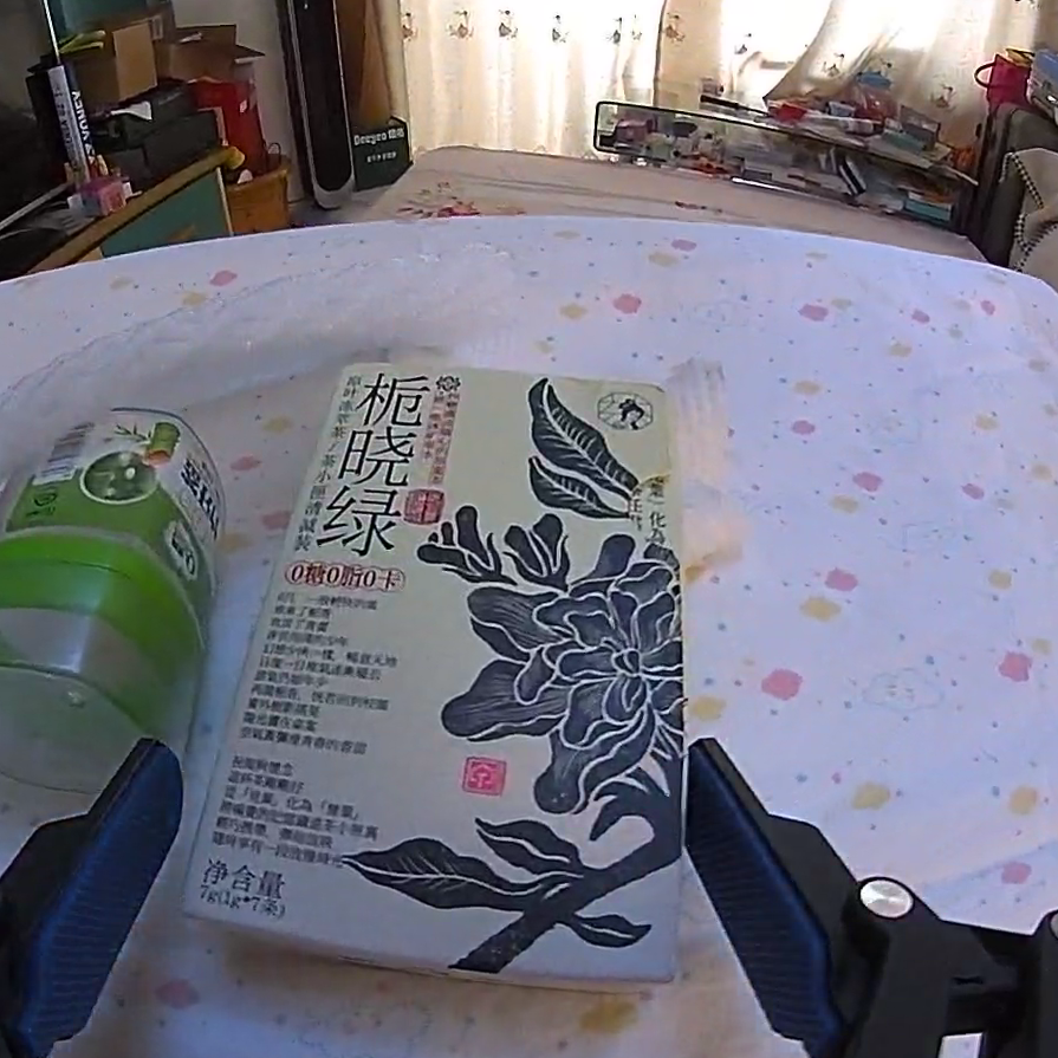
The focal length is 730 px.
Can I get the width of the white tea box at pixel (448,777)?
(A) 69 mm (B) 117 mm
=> A
